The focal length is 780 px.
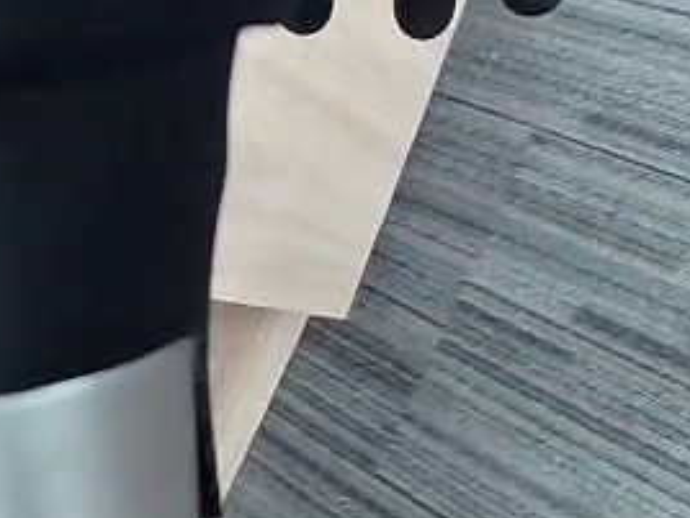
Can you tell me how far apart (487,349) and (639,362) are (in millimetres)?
110

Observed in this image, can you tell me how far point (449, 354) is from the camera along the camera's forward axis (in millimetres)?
631

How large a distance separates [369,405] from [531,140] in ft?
0.835

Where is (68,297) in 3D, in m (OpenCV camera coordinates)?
(-0.021, 0.003, 0.057)

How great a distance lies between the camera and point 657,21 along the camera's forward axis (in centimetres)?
59.6

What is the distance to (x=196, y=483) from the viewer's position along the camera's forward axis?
7.2cm

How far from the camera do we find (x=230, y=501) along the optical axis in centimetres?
69.6

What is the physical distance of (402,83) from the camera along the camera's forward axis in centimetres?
58.3

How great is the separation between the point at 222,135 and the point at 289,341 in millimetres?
629

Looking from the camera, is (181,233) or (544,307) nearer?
(181,233)

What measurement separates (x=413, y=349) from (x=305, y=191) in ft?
0.596

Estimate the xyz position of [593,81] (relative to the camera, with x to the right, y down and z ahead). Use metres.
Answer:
(0.194, -0.140, 0.611)

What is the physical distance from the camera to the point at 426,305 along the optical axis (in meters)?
0.644

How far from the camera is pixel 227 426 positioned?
0.671 metres

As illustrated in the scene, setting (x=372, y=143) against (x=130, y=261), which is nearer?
(x=130, y=261)

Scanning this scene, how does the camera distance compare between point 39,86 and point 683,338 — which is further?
point 683,338

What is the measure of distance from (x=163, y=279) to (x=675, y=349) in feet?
1.840

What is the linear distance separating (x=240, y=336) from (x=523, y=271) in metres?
0.237

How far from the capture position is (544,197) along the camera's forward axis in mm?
616

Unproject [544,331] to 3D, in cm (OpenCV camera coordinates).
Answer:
(15.1, 5.4, 60.3)

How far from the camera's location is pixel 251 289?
53.2 centimetres
